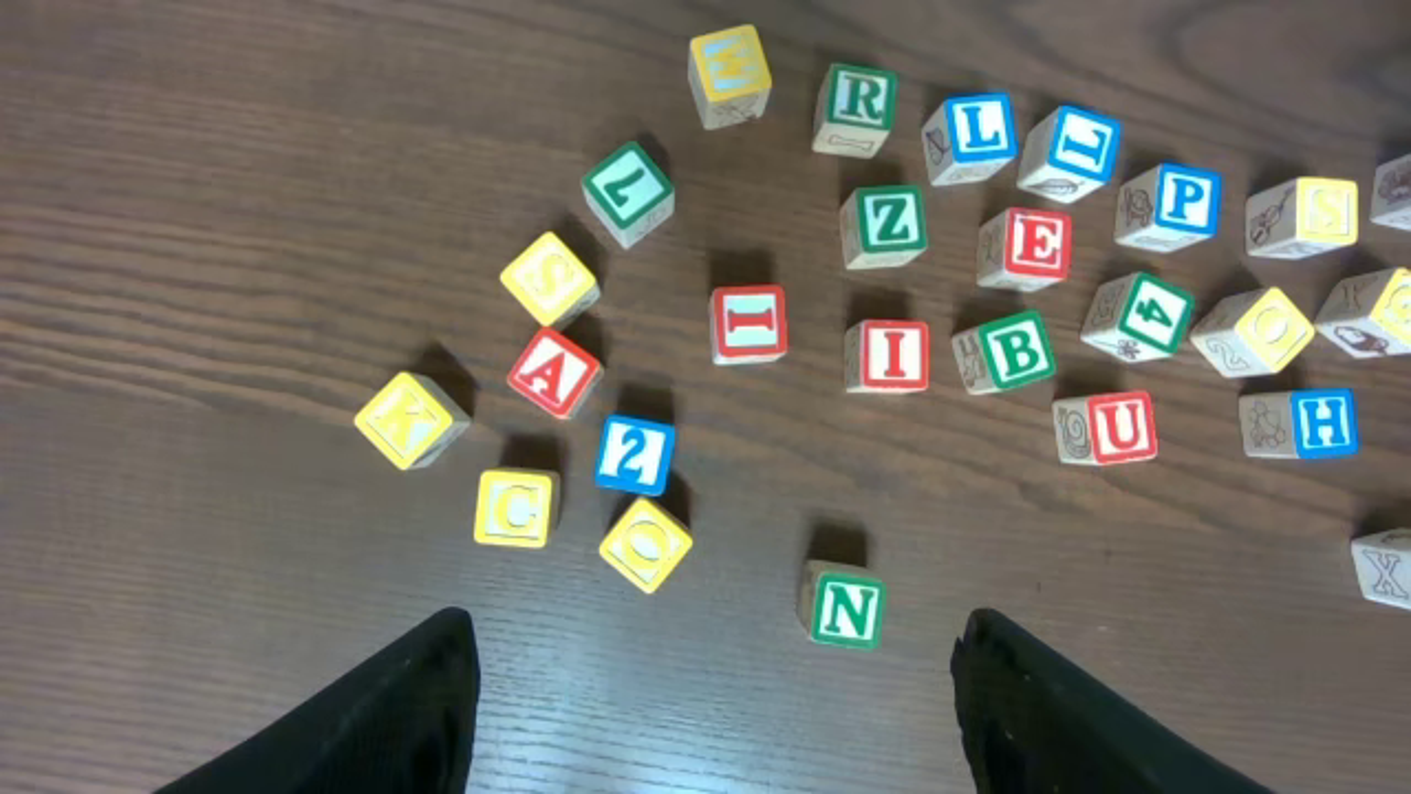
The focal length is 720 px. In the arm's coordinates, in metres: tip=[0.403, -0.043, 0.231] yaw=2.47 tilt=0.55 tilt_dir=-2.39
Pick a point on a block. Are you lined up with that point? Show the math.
Block: at (408, 420)
Going straight down, the gripper lands at: (663, 519)
Error right in the picture ≈ -0.106 m
Error up in the picture ≈ 0.041 m
Picture right, in the arm's axes = (cos(yaw), sin(yaw)) = (cos(2.47), sin(2.47)) = (-0.783, 0.622)
Picture up, in the arm's axes = (-sin(yaw), cos(yaw)) = (-0.622, -0.783)
Move = error right · picture right + error up · picture up = -0.106 · (-0.783, 0.622) + 0.041 · (-0.622, -0.783) = (0.057, -0.098) m
New position = tip + move = (0.403, -0.043) + (0.057, -0.098) = (0.460, -0.141) m
Distance to move = √(0.057² + (-0.098)²) = 0.113 m
Lined up (within 0.02 m)? 0.113 ≥ 0.02, so no
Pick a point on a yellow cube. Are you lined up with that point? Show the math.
Yellow cube: at (644, 548)
Going straight down, the gripper lands at: (663, 519)
Error right in the picture ≈ -0.008 m
Error up in the picture ≈ -0.012 m
Picture right, in the arm's axes = (cos(yaw), sin(yaw)) = (cos(2.47), sin(2.47)) = (-0.783, 0.622)
Picture up, in the arm's axes = (-sin(yaw), cos(yaw)) = (-0.622, -0.783)
Move = error right · picture right + error up · picture up = -0.008 · (-0.783, 0.622) + (-0.012) · (-0.622, -0.783) = (0.014, 0.004) m
New position = tip + move = (0.403, -0.043) + (0.014, 0.004) = (0.417, -0.039) m
Distance to move = √(0.014² + 0.004²) = 0.015 m
Lined up (within 0.02 m)? 0.015 < 0.02, so yes
